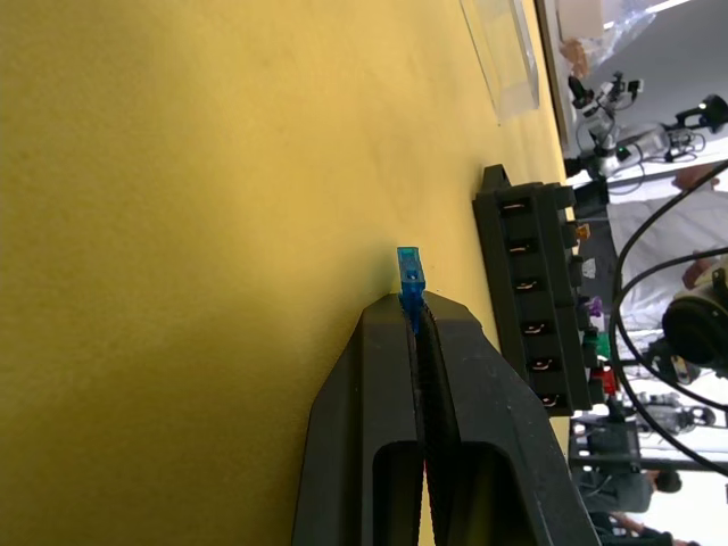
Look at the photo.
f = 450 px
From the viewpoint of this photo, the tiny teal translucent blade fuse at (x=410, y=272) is 0.10 m away.
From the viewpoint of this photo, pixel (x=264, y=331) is 0.07 m away.
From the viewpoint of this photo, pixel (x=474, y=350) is 0.07 m away.
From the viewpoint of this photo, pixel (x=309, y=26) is 0.10 m away.
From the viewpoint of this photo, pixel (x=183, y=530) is 0.06 m away.
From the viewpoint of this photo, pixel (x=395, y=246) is 0.11 m away.
